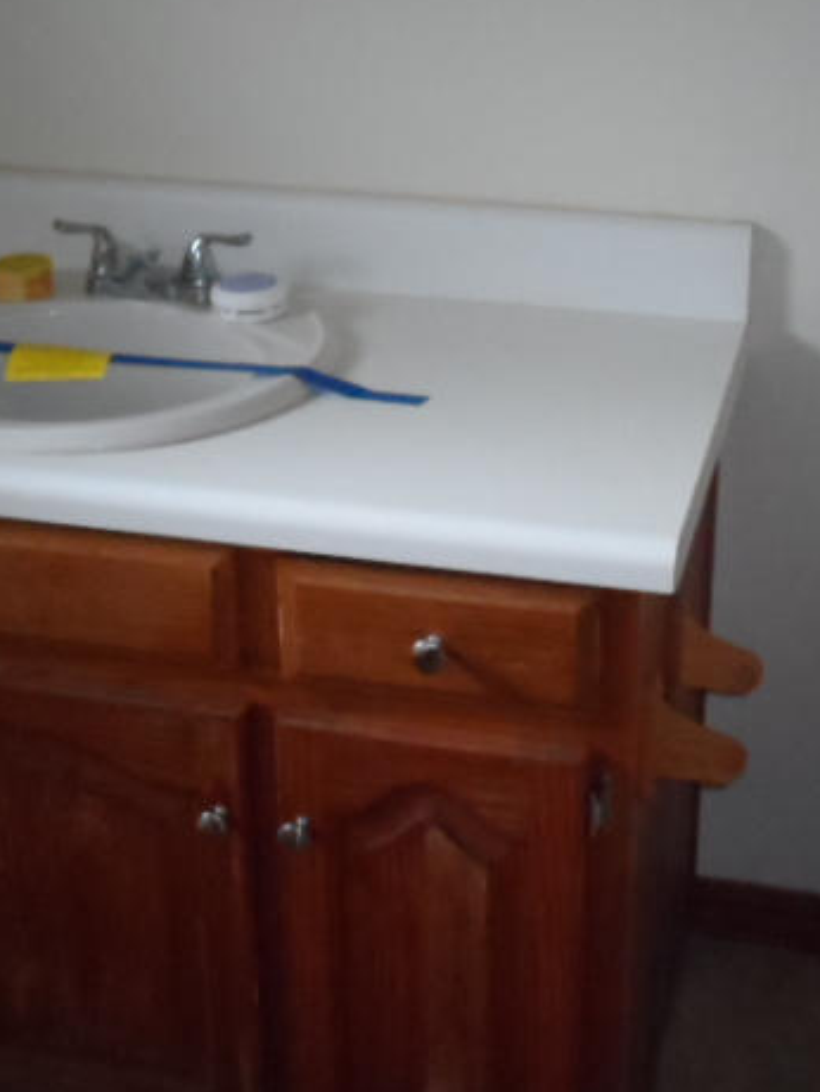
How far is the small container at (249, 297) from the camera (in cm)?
186.5
